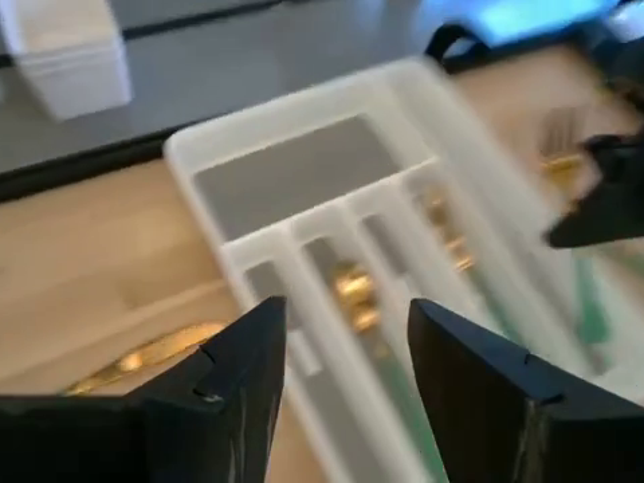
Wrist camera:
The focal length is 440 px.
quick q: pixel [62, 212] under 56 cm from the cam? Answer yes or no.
yes

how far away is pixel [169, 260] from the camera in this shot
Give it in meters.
0.390 m

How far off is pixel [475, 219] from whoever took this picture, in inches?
16.8 in

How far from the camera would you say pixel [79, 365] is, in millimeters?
335 mm

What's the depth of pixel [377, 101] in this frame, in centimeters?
48.5 cm

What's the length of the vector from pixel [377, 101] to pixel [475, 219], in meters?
0.169 m

